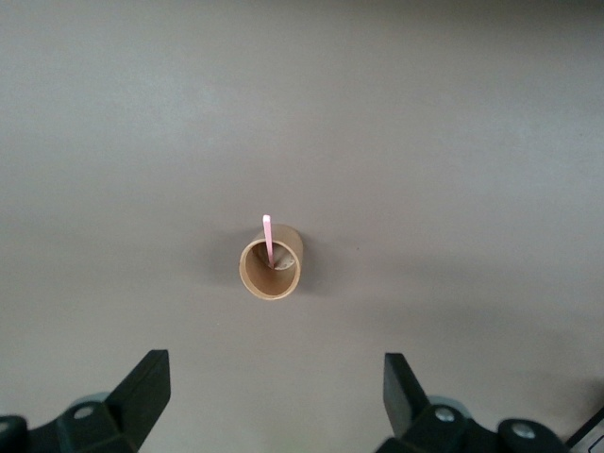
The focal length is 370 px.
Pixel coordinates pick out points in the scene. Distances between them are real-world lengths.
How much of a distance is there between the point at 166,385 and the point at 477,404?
0.65 meters

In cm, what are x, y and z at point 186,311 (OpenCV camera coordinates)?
(-20.1, 14.3, 62.1)

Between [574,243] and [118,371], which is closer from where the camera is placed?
[574,243]

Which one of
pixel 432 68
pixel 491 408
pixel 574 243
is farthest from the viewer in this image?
pixel 491 408

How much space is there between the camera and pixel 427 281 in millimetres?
597

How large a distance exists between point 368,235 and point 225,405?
1.303 feet

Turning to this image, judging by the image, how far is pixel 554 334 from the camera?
0.61m

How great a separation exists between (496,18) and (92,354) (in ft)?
2.79

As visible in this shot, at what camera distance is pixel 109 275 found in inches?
24.15

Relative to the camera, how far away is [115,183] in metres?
0.59

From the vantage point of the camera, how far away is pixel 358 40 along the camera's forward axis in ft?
1.76

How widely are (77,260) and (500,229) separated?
2.287ft

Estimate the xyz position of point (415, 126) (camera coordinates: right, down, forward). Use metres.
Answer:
(0.170, -0.154, 0.555)

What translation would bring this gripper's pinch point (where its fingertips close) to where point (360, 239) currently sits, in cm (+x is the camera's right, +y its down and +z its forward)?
(10.2, -4.2, 42.4)

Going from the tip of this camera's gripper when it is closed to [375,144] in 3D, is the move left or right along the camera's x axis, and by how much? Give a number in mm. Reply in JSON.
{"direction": "right", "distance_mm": 120}

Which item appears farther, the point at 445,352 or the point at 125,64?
the point at 445,352

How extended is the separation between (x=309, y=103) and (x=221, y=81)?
0.14 metres

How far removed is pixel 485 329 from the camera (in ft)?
2.00

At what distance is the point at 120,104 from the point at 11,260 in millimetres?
330

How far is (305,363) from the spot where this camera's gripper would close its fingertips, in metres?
0.50

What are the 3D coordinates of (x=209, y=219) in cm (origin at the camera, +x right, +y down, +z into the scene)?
(-15.3, -1.4, 59.1)

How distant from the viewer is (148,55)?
0.55m

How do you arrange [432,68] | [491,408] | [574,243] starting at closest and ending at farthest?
[432,68] < [574,243] < [491,408]

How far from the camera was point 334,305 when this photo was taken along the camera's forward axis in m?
0.61

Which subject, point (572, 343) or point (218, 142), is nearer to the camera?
point (218, 142)

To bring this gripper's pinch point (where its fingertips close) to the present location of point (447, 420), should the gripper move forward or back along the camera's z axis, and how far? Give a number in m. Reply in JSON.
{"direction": "back", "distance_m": 0.063}

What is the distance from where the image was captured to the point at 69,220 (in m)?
0.60
